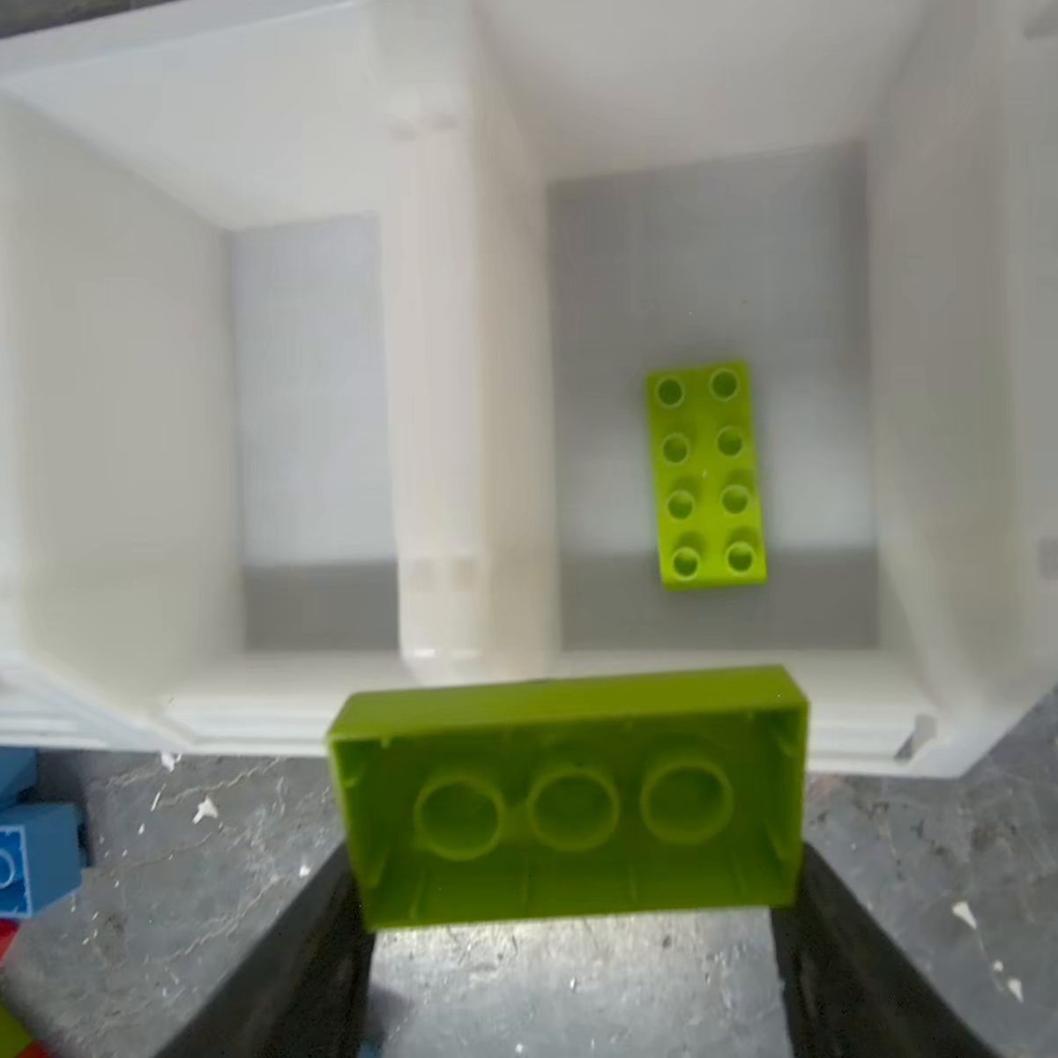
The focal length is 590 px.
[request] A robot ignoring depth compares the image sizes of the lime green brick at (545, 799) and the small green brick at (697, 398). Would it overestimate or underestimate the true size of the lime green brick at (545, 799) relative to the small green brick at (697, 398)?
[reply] overestimate
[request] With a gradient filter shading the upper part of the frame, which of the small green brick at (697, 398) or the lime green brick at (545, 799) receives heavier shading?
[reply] the small green brick
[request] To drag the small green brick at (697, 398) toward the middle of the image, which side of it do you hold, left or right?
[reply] left
